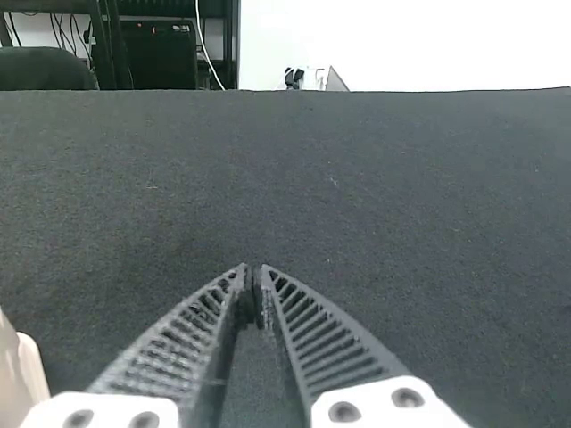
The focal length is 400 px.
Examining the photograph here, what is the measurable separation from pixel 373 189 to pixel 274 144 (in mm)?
114

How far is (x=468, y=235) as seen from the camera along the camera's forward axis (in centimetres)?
34.4

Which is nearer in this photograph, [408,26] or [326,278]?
[326,278]

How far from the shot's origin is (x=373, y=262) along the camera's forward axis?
1.030 ft

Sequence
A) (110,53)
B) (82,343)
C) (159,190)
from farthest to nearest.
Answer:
(110,53)
(159,190)
(82,343)

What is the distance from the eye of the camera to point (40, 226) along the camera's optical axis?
316mm

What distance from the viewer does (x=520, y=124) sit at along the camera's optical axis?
0.498 meters

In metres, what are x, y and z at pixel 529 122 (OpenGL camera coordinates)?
(0.309, 0.106, -0.505)

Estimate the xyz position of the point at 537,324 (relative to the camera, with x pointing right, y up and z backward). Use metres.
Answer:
(0.178, -0.081, -0.282)

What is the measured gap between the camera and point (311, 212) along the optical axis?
0.351 meters

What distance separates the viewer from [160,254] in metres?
0.305

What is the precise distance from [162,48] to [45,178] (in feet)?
4.399

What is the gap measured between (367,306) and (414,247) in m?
0.076

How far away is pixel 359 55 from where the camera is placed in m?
1.521

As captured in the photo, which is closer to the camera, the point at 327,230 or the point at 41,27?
the point at 327,230

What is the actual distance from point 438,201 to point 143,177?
27.1 cm

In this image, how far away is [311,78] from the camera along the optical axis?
1665 millimetres

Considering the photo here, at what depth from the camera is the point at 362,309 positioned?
0.919ft

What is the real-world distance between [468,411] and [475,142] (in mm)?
314

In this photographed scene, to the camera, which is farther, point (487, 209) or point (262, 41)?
point (262, 41)

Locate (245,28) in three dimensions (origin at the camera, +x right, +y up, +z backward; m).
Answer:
(-0.140, 0.716, -1.626)

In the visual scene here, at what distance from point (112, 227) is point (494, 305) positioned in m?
0.292

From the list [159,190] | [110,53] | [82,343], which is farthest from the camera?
[110,53]
